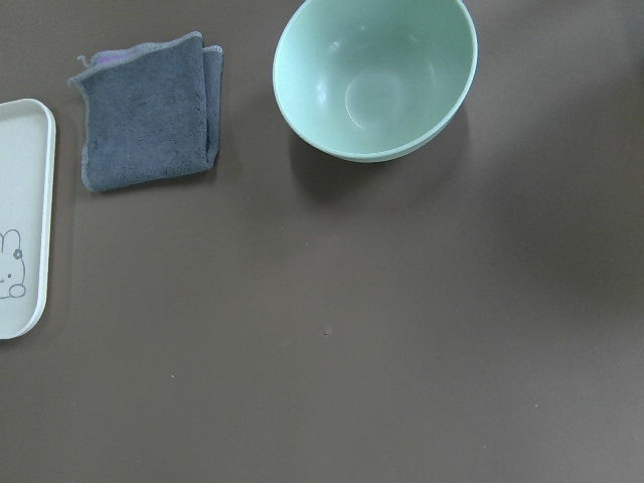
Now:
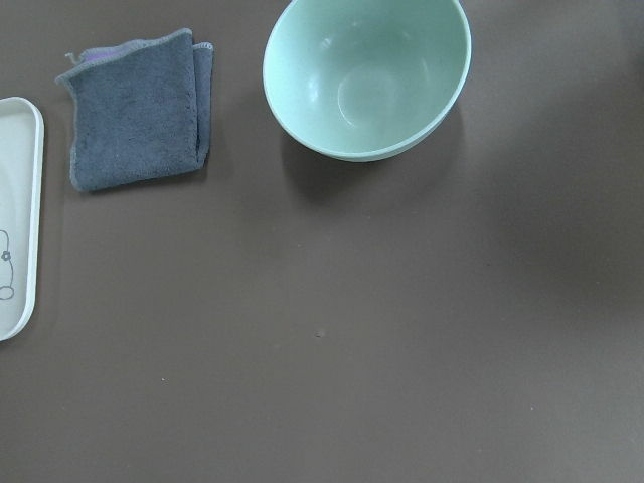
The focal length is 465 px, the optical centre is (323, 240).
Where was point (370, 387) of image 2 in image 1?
[377, 384]
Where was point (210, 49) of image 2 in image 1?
[220, 52]
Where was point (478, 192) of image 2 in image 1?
[484, 193]
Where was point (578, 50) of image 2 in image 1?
[582, 53]
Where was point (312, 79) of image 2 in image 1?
[320, 82]
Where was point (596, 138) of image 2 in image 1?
[600, 139]
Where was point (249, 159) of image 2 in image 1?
[257, 160]
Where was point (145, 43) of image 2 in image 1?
[156, 46]
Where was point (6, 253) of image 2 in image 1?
[18, 251]
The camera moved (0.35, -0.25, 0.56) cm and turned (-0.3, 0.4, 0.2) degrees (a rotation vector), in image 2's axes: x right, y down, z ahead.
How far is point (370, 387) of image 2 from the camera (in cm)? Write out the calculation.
In image 1: (377, 384)
Lens distortion: small
With the camera's turn undone = (377, 384) rotated by (0.3, -0.4, -0.2) degrees = (374, 381)
Disparity in y = 381 − 387 = -6 px, too small to triangulate
Estimated depth ≈ 31.9 cm
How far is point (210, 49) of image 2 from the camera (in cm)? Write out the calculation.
In image 1: (220, 52)
Lens distortion: small
With the camera's turn undone = (220, 52) rotated by (0.3, -0.4, -0.2) degrees = (216, 49)
Disparity in x = 216 − 210 = 6 px, too small to triangulate
Estimated depth ≈ 38.9 cm
